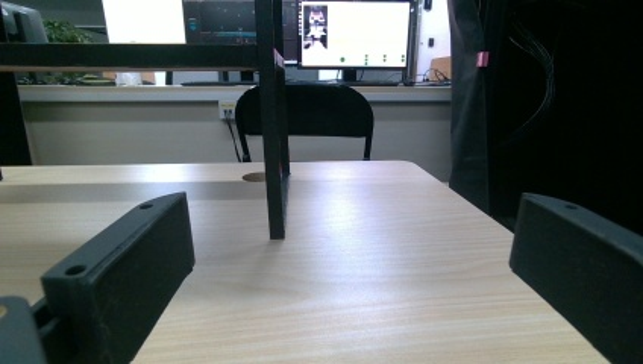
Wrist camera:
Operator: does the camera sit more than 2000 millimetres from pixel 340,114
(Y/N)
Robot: N
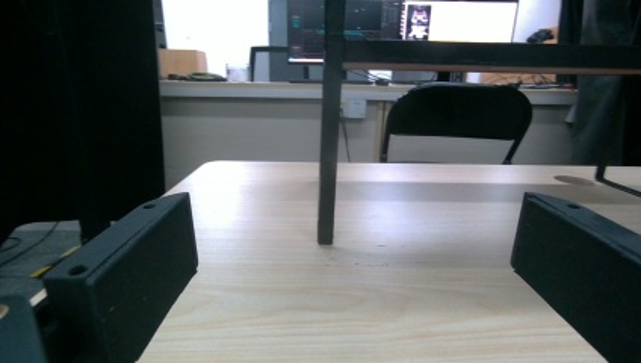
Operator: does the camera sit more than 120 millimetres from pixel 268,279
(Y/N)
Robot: Y
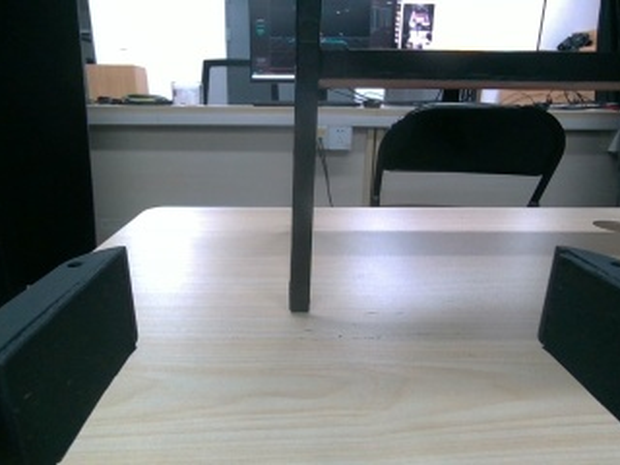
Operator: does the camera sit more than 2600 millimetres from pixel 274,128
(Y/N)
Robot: N
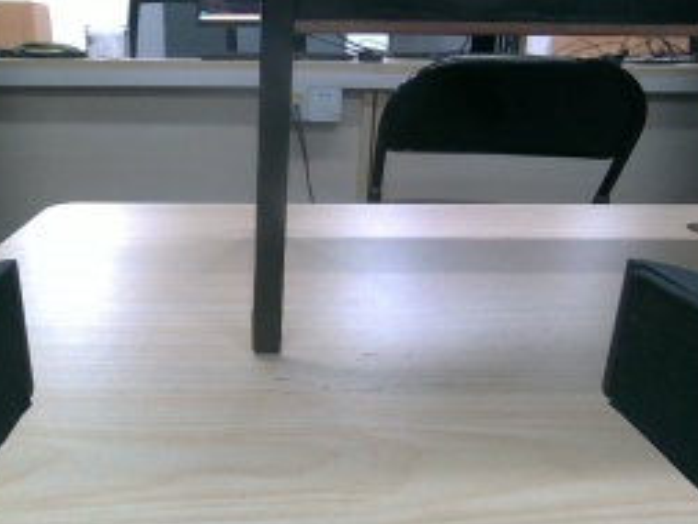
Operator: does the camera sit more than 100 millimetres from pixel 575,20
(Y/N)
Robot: Y
